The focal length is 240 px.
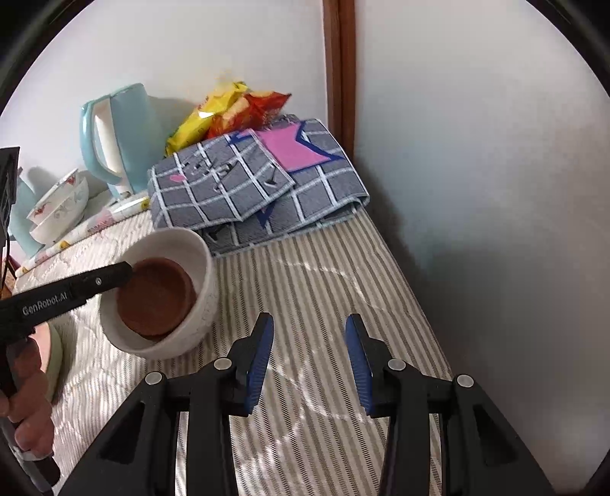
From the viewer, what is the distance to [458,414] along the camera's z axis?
0.05 m

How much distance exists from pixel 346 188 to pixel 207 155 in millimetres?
192

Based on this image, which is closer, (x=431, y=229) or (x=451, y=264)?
(x=451, y=264)

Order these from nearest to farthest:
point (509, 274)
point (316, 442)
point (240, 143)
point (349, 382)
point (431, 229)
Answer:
point (316, 442)
point (349, 382)
point (509, 274)
point (240, 143)
point (431, 229)

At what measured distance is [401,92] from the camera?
274 millimetres

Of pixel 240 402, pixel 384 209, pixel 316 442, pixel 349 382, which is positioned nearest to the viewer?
pixel 240 402

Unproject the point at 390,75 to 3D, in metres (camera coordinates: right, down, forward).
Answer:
(0.130, -0.296, 0.274)

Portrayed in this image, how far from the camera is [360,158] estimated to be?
1.631ft

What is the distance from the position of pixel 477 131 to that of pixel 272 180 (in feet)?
0.81

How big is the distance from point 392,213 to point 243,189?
297 mm

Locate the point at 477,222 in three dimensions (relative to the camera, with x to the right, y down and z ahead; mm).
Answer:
(203, -45, 229)

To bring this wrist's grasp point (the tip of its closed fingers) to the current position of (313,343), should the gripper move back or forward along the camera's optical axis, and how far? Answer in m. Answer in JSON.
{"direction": "forward", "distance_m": 0.059}

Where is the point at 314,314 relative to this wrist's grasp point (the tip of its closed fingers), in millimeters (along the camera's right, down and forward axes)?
(3, 11, 76)

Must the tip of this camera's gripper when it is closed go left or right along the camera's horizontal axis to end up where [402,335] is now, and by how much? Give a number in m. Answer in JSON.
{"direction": "right", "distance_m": 0.081}

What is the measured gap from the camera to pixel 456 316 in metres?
0.31

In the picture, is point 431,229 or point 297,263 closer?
point 297,263

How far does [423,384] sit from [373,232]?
0.21 meters

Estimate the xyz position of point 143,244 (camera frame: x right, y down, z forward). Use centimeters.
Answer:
(-16.5, -1.6, 19.1)

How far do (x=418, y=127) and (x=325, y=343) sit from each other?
0.31m

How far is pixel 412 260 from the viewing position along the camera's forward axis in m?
0.41

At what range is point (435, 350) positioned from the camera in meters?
0.18

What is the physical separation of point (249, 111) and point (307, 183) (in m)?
0.15

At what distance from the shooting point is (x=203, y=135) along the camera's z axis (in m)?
0.34

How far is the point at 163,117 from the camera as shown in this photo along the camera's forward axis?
361 millimetres

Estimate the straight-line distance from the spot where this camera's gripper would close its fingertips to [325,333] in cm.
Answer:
7.0

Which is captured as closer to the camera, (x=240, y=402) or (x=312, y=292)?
(x=240, y=402)

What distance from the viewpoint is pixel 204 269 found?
0.630 ft
